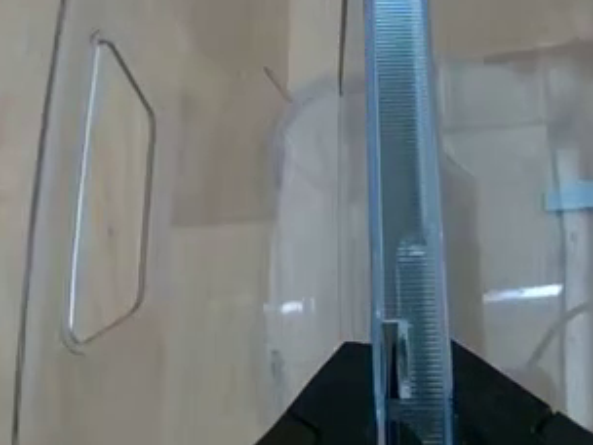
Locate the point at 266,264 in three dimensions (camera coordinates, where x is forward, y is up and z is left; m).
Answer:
(0.241, -0.016, 0.011)

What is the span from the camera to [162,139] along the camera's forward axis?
27.1cm

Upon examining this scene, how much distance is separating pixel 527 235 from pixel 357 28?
0.110m

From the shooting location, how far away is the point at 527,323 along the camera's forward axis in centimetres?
20.7

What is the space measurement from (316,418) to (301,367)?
0.155m

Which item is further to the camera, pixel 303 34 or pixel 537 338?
pixel 303 34

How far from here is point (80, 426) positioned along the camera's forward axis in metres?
0.241

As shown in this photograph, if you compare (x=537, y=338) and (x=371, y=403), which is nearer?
(x=371, y=403)

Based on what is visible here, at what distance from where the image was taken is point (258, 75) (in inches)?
10.56

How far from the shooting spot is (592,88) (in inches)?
8.94

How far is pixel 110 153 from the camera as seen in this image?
277 mm

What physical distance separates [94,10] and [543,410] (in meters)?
0.288

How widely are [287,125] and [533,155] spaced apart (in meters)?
0.096

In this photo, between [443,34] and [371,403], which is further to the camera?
[443,34]

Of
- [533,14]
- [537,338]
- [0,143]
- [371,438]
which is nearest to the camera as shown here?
[371,438]

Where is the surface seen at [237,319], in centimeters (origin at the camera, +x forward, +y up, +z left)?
(23.7, -3.6, 2.2)

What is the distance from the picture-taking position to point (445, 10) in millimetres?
253

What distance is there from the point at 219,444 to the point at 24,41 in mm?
210

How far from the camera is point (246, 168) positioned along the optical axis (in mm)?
256

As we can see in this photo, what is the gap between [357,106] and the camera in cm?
25.1

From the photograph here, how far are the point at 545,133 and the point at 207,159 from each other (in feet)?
0.432

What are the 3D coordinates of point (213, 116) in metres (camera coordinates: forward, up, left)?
(0.268, 0.044, 0.034)

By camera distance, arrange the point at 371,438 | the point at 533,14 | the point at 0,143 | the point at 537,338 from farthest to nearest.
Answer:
the point at 0,143, the point at 533,14, the point at 537,338, the point at 371,438
